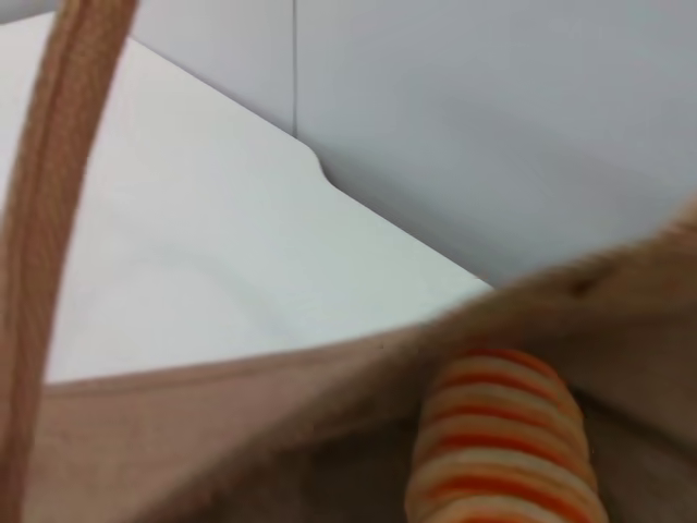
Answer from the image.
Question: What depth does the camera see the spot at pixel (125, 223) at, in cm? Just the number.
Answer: 47.5

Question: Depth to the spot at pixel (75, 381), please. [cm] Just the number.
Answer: 36.9

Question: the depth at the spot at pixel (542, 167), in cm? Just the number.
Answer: 40.4

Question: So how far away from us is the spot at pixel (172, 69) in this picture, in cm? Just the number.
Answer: 66.6

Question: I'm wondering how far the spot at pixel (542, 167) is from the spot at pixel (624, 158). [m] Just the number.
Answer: 0.054

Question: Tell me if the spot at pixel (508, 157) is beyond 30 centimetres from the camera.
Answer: Yes

